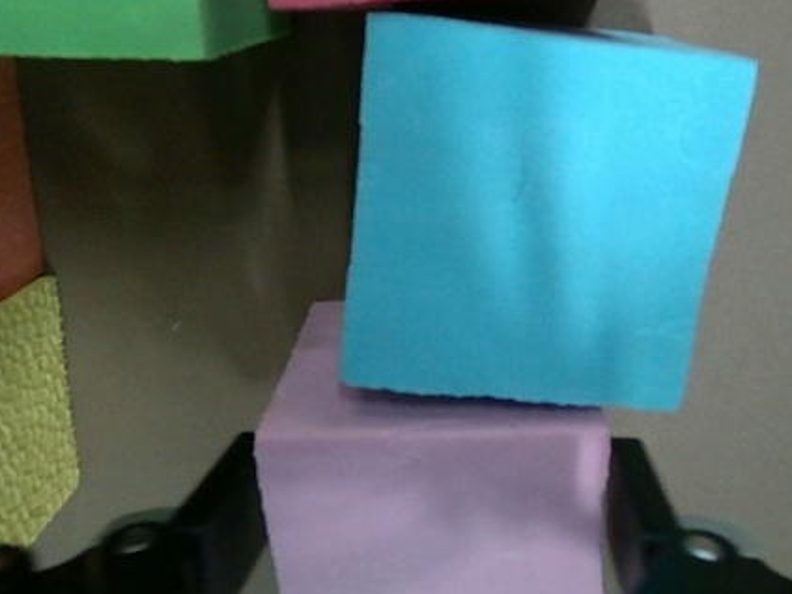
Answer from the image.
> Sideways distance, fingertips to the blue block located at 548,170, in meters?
0.020 m to the right
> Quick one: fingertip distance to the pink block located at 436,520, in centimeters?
3.1 cm
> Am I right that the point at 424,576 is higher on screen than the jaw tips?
no
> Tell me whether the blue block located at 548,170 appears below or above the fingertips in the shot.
above
